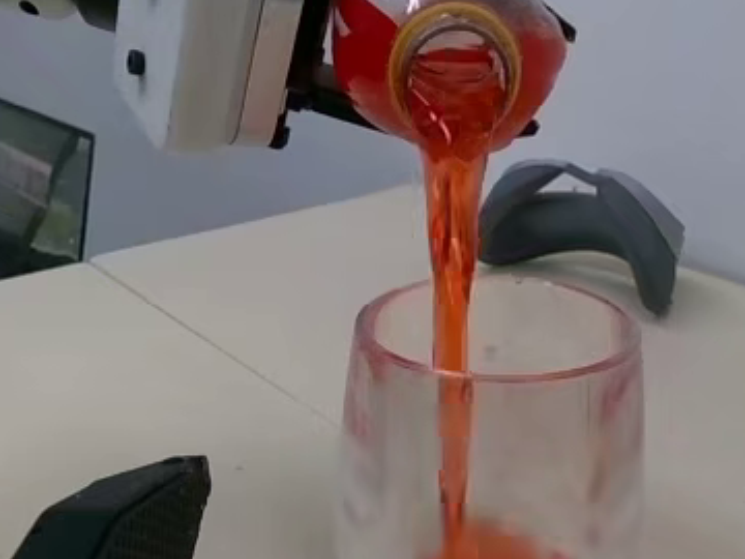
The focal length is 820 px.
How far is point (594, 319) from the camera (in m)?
0.167
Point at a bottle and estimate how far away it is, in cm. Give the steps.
Location: (450, 52)
Edges: (336, 1), (542, 104)
Size in pixels = sqrt((542 - 336)^2 + (104 - 1)^2) = 230 px
Real size: about 5.6 cm
Distance from the camera = focal length * real size / size in pixels = 820 * 5.6 / 230 = 20.0 cm
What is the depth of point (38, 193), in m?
0.879
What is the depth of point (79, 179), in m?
0.825
